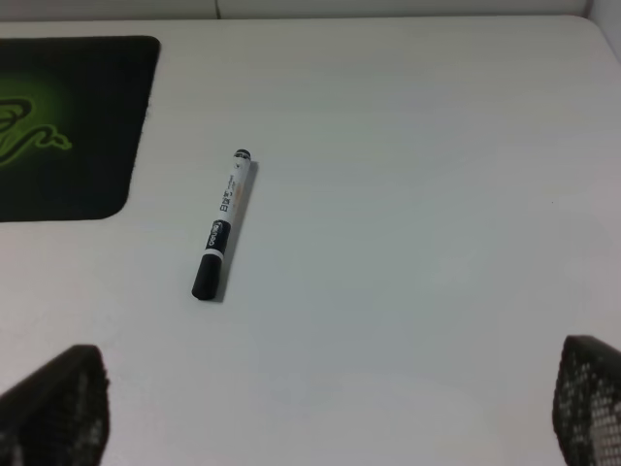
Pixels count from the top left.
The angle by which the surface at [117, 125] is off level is 2°.
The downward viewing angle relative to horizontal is 52°.
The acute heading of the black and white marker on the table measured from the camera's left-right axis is 81°.
